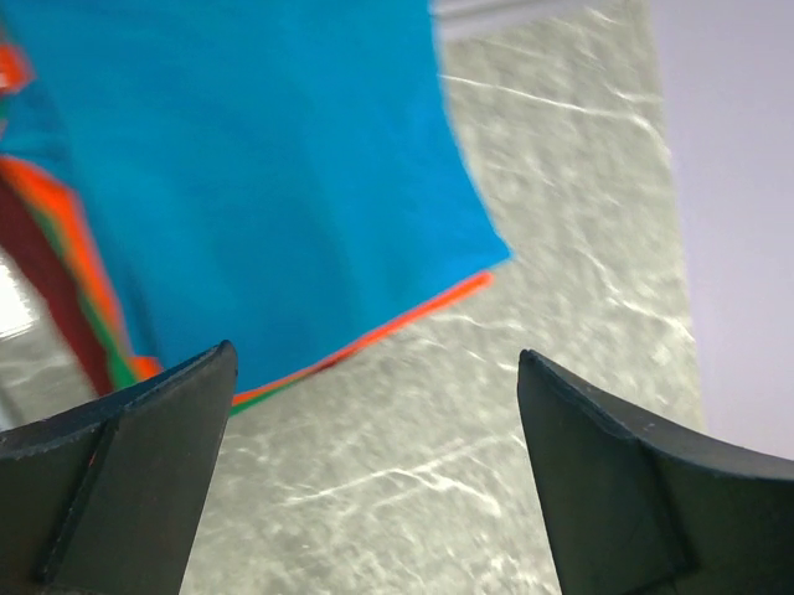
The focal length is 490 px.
Q1. Along the approach direction, how far must the gripper still advance to reach the blue cloth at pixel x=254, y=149? No need to be exact. Say it as you would aloud.
A1. fifteen centimetres

Q2. How far should you strafe to line up with the blue cloth? No need to be exact. Say it as you would aloud.
A2. left seven centimetres

